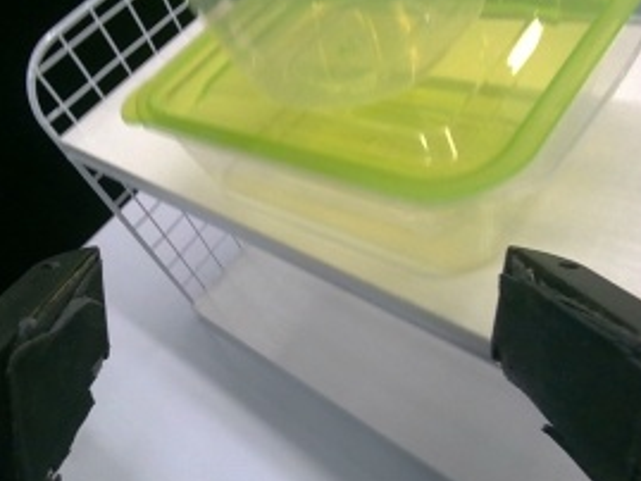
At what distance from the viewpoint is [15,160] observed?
0.567m

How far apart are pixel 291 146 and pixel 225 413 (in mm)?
288

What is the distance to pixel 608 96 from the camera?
0.179 meters

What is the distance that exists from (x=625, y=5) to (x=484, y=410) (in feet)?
0.786

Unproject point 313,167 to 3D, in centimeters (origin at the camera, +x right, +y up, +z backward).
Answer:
(-0.2, 2.0, -14.2)

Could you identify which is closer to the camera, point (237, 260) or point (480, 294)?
point (480, 294)

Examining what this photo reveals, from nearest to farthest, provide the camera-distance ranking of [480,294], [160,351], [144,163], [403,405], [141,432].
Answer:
1. [480,294]
2. [144,163]
3. [403,405]
4. [141,432]
5. [160,351]

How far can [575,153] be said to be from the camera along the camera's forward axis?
183 millimetres

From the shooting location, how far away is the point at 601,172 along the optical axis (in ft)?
0.575

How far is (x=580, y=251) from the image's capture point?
0.523 feet

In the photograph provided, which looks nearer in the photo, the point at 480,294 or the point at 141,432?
the point at 480,294

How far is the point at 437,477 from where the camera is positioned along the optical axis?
320 mm

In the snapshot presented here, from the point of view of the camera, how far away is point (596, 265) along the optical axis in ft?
0.509

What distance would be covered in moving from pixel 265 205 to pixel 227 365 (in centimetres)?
23.5

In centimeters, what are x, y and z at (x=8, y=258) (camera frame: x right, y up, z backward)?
(-38.6, -2.2, -59.7)

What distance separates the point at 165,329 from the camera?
17.74 inches

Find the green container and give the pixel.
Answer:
(372,129)
